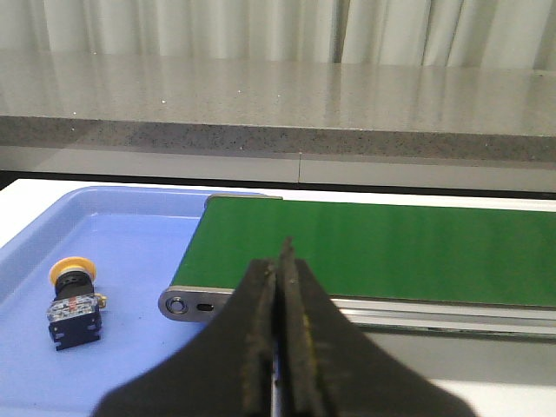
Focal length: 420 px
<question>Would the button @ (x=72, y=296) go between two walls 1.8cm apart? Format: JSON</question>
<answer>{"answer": false}</answer>
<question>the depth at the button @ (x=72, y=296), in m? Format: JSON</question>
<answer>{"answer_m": 0.350}</answer>
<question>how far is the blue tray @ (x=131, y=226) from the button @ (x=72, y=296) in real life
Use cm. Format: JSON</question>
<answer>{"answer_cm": 16.9}</answer>
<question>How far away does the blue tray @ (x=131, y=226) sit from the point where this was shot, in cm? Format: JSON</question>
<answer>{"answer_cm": 51.3}</answer>
